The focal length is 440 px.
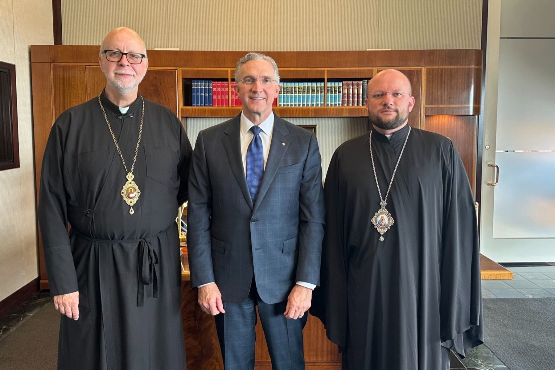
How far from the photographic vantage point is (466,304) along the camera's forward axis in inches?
76.2

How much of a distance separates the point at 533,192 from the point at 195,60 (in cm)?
430

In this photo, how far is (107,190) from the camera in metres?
1.71

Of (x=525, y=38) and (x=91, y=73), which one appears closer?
(x=91, y=73)

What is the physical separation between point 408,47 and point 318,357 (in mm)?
3811

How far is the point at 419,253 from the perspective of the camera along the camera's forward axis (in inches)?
74.7

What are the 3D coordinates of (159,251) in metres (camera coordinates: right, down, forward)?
(-0.47, 0.27, 1.79)

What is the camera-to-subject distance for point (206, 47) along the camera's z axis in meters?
5.07

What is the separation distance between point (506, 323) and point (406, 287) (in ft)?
7.47

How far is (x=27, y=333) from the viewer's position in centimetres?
339

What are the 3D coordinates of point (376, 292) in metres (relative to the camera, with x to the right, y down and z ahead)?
(0.43, 0.46, 1.91)

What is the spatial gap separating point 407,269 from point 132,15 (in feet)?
14.5

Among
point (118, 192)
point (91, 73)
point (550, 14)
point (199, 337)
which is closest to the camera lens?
point (118, 192)

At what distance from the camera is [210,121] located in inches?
203

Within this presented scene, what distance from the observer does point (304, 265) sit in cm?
179

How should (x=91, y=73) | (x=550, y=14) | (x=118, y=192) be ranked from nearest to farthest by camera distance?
(x=118, y=192)
(x=91, y=73)
(x=550, y=14)

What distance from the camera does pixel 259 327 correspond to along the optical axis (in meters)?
2.49

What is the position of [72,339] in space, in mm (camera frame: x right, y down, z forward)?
(-812, 611, 1765)

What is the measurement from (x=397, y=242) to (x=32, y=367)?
8.20 feet

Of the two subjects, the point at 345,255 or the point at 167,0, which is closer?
the point at 345,255

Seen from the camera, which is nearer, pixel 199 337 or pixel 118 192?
pixel 118 192

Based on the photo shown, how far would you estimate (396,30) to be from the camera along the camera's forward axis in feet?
16.7

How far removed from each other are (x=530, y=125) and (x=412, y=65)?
192cm
